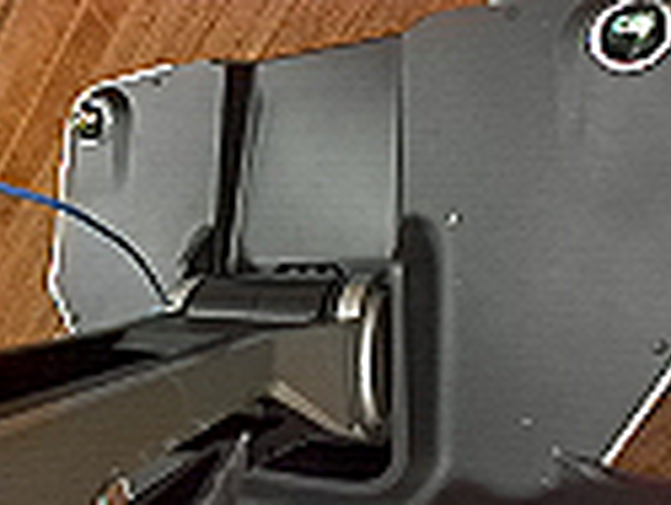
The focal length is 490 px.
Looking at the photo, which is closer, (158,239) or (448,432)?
(448,432)

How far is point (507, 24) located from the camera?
404mm

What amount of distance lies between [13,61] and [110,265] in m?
0.767

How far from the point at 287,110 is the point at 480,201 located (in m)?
0.238

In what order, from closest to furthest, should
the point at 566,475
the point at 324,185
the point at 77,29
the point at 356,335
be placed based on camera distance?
1. the point at 566,475
2. the point at 356,335
3. the point at 324,185
4. the point at 77,29

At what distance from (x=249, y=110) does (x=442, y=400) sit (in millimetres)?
357

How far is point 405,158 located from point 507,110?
3.51 inches

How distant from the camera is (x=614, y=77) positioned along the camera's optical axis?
372 mm

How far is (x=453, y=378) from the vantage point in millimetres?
381

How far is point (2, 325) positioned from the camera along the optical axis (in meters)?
1.046

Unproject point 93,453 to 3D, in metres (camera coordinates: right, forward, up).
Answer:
(-0.079, 0.156, -0.066)

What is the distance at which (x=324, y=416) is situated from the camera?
30.1 centimetres

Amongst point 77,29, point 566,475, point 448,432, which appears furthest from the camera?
point 77,29

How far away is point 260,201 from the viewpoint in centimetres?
51.2

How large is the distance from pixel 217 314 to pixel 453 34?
0.306 m

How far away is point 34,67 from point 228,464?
3.726 ft

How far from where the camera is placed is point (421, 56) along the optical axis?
426 mm

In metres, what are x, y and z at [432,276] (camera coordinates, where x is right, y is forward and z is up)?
(0.078, 0.395, -0.020)

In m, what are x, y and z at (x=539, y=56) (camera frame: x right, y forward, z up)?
(0.163, 0.393, 0.157)

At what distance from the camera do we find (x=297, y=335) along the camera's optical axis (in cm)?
28.4

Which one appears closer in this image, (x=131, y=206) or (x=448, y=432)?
(x=448, y=432)

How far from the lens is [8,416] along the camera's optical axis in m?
0.139

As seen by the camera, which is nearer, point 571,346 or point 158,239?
point 571,346
